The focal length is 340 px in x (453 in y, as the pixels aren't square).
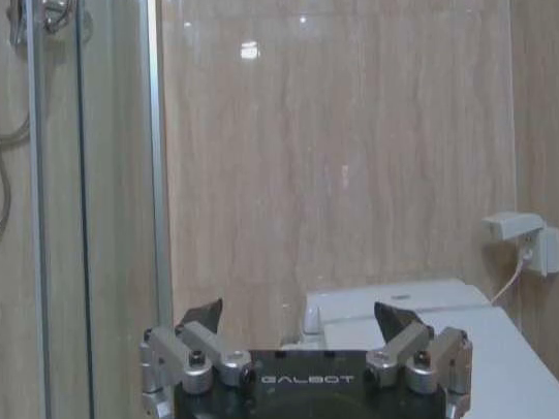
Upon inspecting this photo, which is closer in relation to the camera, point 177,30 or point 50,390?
point 50,390

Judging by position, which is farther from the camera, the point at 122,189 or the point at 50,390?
the point at 122,189

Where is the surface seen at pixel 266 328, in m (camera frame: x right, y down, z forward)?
(-0.038, 0.242, 0.900)

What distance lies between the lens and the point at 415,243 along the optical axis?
963 mm

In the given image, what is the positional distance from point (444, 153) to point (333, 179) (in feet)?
1.15

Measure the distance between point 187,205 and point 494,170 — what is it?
913mm

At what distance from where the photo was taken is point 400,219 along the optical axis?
0.96 m

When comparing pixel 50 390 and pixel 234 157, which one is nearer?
pixel 50 390

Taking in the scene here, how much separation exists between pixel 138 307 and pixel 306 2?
0.77 meters

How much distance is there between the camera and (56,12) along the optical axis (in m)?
0.54

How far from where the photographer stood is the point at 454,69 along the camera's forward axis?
0.99 meters

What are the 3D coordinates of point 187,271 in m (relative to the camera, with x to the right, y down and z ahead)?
(-0.251, 0.128, 0.906)

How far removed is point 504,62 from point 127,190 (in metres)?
1.09

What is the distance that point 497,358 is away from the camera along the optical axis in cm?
59.2

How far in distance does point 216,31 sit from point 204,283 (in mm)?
536

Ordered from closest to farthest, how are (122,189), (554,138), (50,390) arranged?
(50,390), (122,189), (554,138)

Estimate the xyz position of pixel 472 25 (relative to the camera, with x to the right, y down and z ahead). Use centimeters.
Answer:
(58.5, -42.0, 99.0)

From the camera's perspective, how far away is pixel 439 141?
38.80 inches

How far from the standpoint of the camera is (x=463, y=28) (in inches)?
38.95

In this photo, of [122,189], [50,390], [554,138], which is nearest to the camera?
[50,390]

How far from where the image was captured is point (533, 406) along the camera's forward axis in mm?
520

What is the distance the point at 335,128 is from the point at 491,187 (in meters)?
0.50

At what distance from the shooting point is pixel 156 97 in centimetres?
89.4
